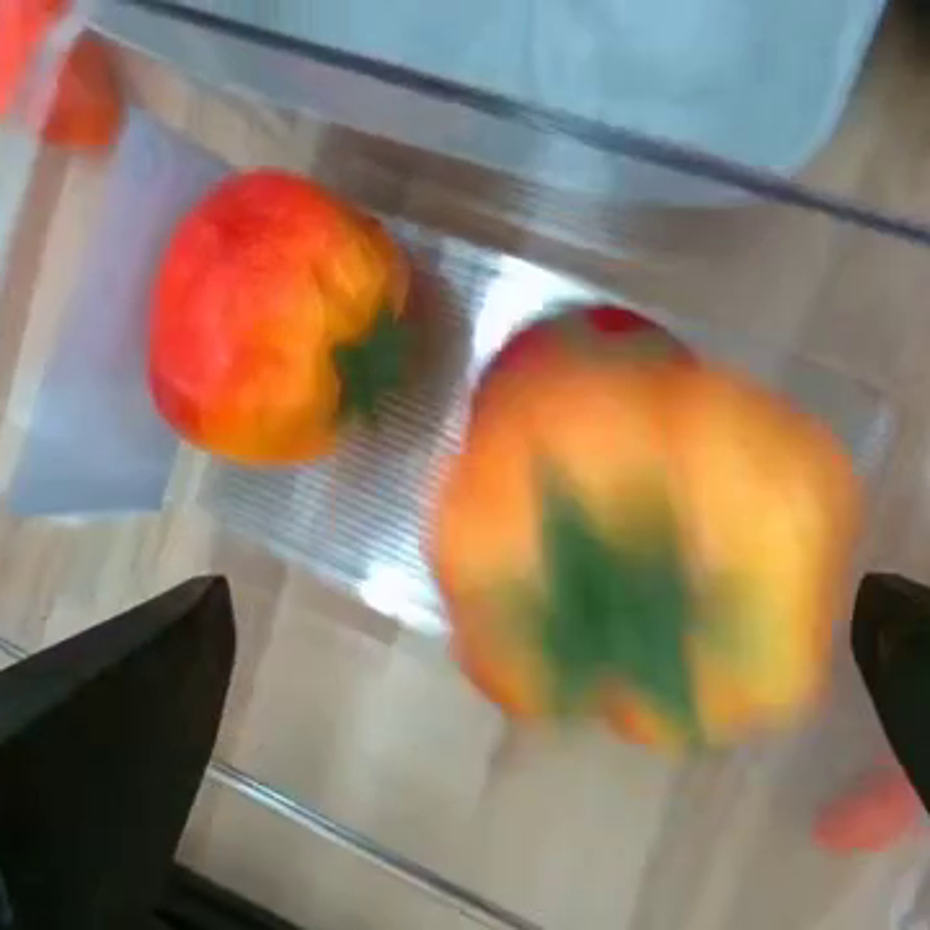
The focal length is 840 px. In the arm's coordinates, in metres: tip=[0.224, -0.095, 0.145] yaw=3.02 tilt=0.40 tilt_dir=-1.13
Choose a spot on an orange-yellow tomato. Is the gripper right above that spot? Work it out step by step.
Orange-yellow tomato: at (652, 499)
Going straight down, the gripper lands at: (573, 582)
Error right in the picture ≈ 0.013 m
Error up in the picture ≈ 0.015 m
Picture right, in the arm's axes = (cos(yaw), sin(yaw)) = (cos(3.02), sin(3.02)) = (-0.993, 0.121)
Picture up, in the arm's axes = (-sin(yaw), cos(yaw)) = (-0.121, -0.993)
Move = error right · picture right + error up · picture up = 0.013 · (-0.993, 0.121) + 0.015 · (-0.121, -0.993) = (-0.015, -0.013) m
Target = tip + move = (0.224, -0.095) + (-0.015, -0.013) = (0.209, -0.108) m
Distance to move = √((-0.015)² + (-0.013)²) = 0.01985 m
Lined up (within 0.02 m)? 0.01985 < 0.02, so yes
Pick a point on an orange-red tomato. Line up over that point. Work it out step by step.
Orange-red tomato: at (280, 326)
Going straight down, the gripper lands at: (573, 582)
Error right in the picture ≈ -0.079 m
Error up in the picture ≈ 0.056 m
Picture right, in the arm's axes = (cos(yaw), sin(yaw)) = (cos(3.02), sin(3.02)) = (-0.993, 0.121)
Picture up, in the arm's axes = (-sin(yaw), cos(yaw)) = (-0.121, -0.993)
Move = error right · picture right + error up · picture up = -0.079 · (-0.993, 0.121) + 0.056 · (-0.121, -0.993) = (0.072, -0.065) m
Target = tip + move = (0.224, -0.095) + (0.072, -0.065) = (0.296, -0.160) m
Distance to move = √(0.072² + (-0.065)²) = 0.097 m
Lined up before the move (within 0.02 m)? 0.097 ≥ 0.02, so no
